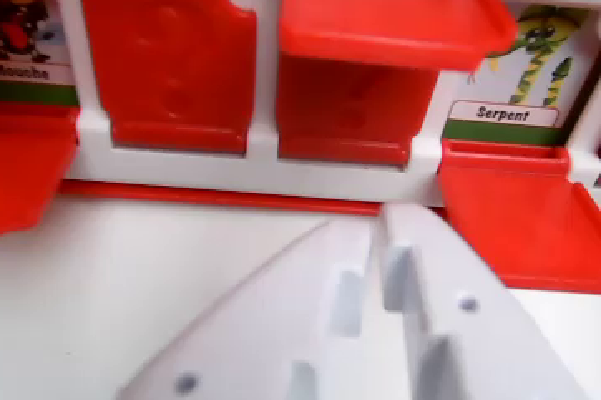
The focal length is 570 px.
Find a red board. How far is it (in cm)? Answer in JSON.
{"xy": [173, 45], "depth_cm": 9.5}
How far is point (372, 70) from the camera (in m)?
0.10
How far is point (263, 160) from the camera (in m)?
0.11
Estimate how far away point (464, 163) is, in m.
0.11
